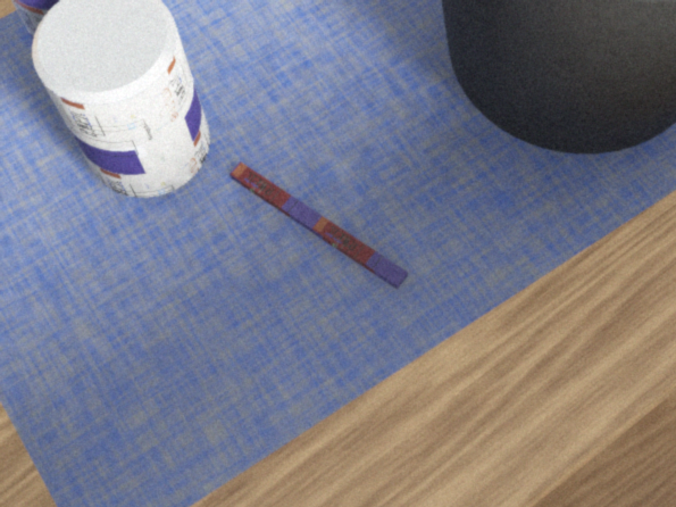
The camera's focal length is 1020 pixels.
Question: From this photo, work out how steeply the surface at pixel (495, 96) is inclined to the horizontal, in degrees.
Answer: 82

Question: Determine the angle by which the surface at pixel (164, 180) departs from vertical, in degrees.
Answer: 0

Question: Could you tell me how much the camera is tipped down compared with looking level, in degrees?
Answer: 66

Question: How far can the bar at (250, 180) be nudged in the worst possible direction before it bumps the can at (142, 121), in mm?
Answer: 18

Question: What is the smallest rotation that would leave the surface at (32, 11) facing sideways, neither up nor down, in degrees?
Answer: 0

